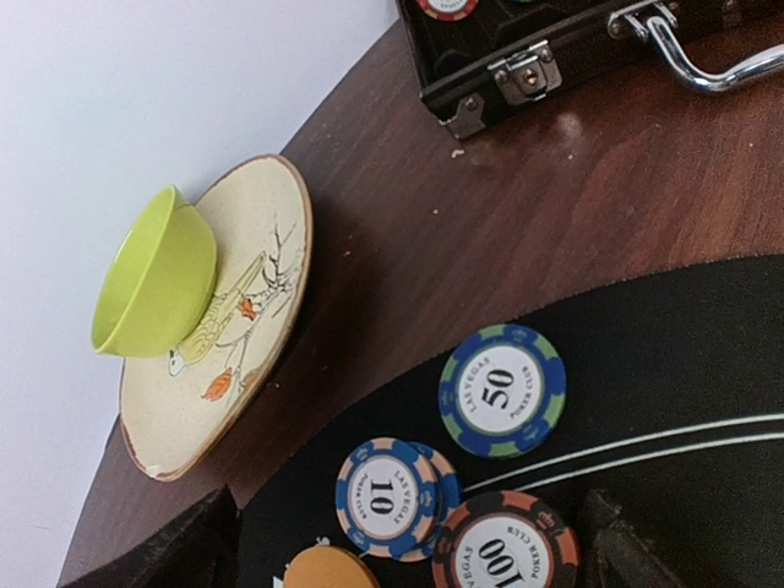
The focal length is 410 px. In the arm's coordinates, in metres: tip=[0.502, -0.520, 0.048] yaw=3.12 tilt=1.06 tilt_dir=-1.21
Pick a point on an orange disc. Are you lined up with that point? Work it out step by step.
Orange disc: pixel (322, 566)
Spot straight below the gripper: (447, 519)
Gap right in the image ≈ -0.052 m
Gap up in the image ≈ -0.019 m
Image right, in the arm's axes = (cos(yaw), sin(yaw)) = (cos(3.12), sin(3.12)) = (-1.000, 0.022)
Image up, in the arm's axes = (-sin(yaw), cos(yaw)) = (-0.022, -1.000)
Move = gap right * image right + gap up * image up = -0.052 * (-1.000, 0.022) + (-0.019) * (-0.022, -1.000) = (0.052, 0.018) m
Target = tip + move = (0.502, -0.520) + (0.052, 0.018) = (0.554, -0.502) m
Distance to move = sqrt(0.052^2 + 0.018^2) = 0.055 m
Lined up (within 0.02 m)? 0.055 >= 0.02, so no
